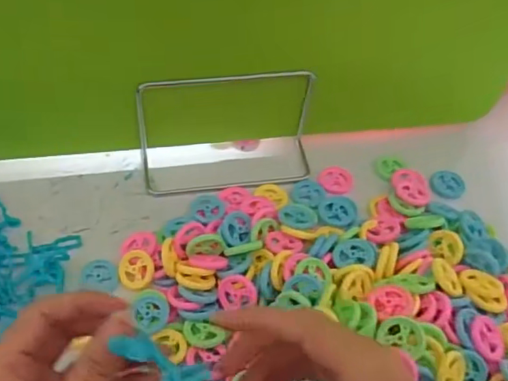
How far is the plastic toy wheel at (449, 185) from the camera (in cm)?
48.1
